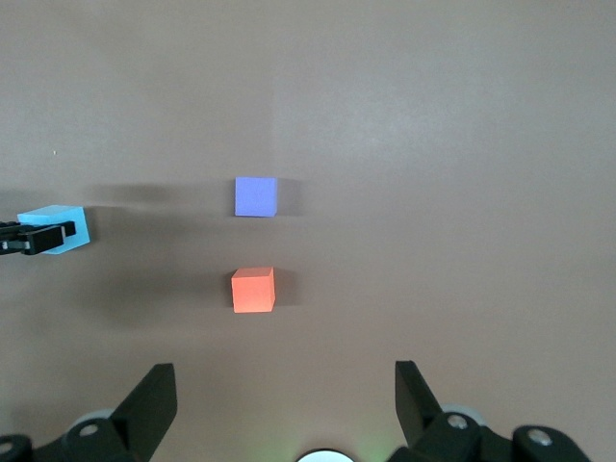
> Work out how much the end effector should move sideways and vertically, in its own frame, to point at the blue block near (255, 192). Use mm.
70 mm left / 72 mm up
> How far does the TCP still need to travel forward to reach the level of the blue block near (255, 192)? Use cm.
Approx. 42.6 cm
